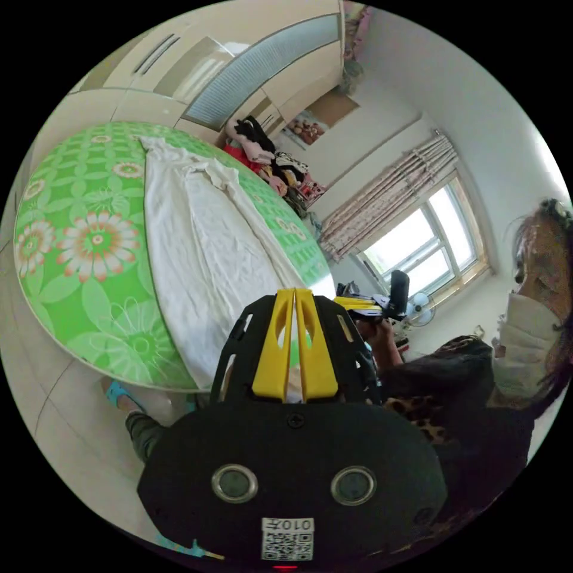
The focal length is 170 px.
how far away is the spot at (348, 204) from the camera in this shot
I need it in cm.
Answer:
155.4 cm
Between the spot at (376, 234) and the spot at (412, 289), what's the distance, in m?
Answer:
1.120 m
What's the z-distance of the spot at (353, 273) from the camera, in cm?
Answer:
188.4 cm
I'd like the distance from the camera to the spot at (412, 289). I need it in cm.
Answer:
209.6 cm
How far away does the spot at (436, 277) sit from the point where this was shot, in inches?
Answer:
74.6 in
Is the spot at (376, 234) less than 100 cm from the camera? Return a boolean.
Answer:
false
